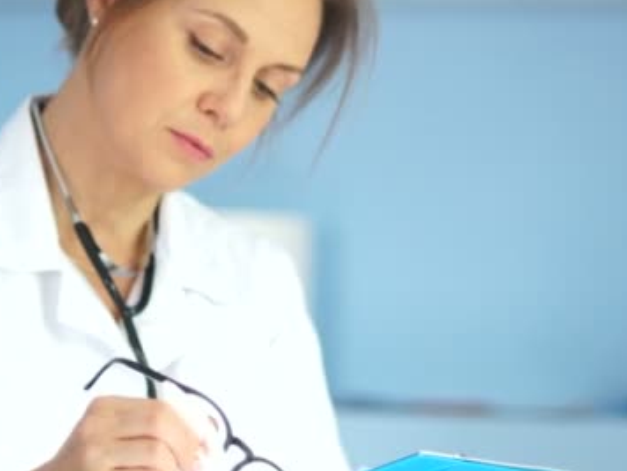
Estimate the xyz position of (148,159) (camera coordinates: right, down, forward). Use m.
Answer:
(-0.15, -0.07, 1.61)

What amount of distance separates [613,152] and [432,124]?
30cm

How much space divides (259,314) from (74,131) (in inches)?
11.0

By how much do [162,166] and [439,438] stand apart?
115 centimetres

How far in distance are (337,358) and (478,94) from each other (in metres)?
0.49

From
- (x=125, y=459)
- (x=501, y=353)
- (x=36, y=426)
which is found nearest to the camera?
(x=125, y=459)

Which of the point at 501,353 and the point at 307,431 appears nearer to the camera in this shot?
the point at 307,431

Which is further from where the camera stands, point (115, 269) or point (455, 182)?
point (455, 182)

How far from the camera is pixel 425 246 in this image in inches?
115

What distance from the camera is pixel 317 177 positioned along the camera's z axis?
2.92 meters

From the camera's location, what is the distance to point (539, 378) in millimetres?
2881

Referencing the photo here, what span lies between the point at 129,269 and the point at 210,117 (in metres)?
0.21

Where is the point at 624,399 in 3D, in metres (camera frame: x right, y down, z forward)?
(0.50, 0.27, 2.87)

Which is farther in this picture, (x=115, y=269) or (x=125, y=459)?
(x=115, y=269)

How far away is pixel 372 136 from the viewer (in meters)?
2.91

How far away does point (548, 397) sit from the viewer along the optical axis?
2.88m

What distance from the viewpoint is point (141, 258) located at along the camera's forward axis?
1.75 meters

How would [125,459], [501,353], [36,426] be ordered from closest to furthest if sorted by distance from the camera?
[125,459], [36,426], [501,353]

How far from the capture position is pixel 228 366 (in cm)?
173

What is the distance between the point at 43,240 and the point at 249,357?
10.1 inches

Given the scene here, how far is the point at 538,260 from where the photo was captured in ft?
9.47

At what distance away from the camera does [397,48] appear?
2913 mm

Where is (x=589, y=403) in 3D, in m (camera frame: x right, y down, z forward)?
(0.45, 0.27, 2.88)
